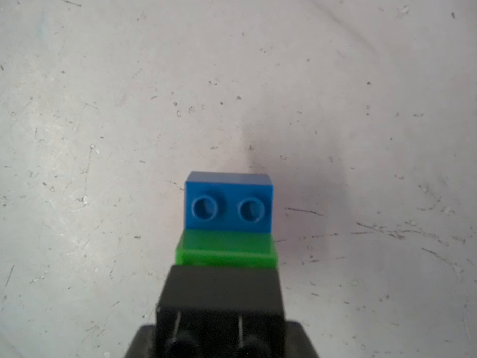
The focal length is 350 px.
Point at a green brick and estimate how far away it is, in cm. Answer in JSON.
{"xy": [230, 249], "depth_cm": 11.1}
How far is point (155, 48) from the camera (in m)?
0.18
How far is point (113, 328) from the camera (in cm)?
19.4
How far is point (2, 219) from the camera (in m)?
0.19
